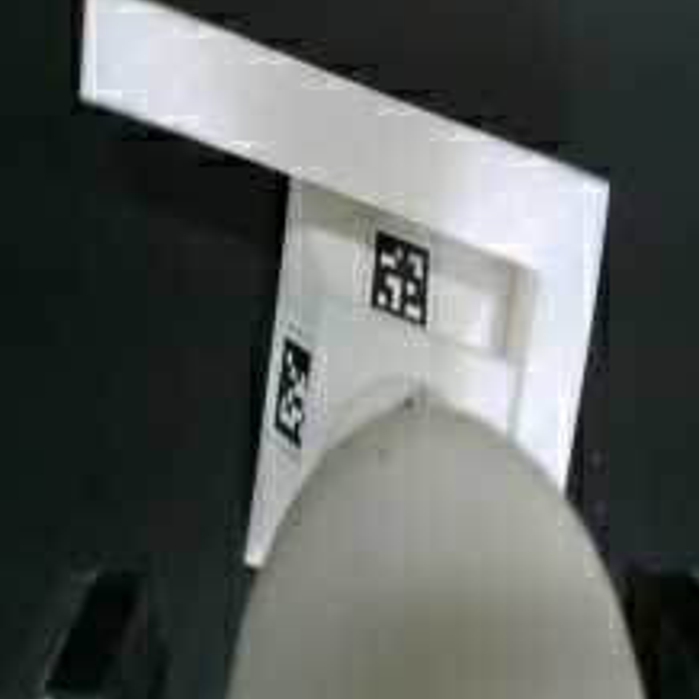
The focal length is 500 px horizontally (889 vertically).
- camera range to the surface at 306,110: 16.3 cm.
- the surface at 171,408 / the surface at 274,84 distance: 8.6 cm.
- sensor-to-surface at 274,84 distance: 16.2 cm.
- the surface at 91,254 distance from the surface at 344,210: 9.8 cm.
